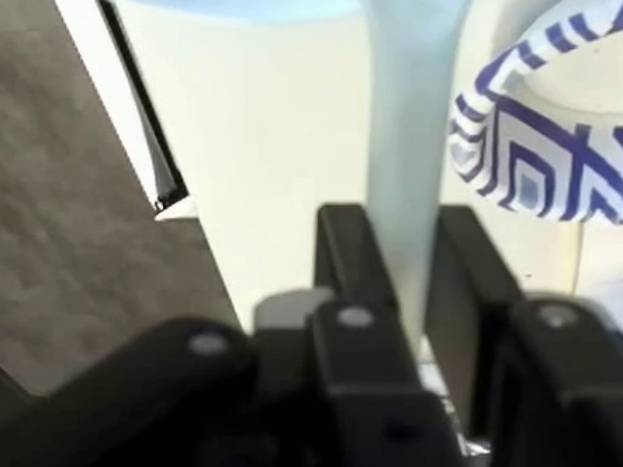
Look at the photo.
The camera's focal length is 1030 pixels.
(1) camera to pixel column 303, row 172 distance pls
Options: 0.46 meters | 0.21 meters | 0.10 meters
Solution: 0.46 meters
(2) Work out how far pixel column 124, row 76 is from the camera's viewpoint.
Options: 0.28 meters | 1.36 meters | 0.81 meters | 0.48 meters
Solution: 0.48 meters
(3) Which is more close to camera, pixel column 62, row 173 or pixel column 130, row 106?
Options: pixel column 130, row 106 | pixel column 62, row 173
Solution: pixel column 130, row 106
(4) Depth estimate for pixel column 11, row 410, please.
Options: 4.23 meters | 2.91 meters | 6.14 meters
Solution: 4.23 meters
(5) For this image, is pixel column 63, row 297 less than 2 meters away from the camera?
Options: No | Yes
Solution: No
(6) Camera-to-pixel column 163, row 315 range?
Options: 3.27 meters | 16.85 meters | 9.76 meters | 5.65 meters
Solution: 3.27 meters
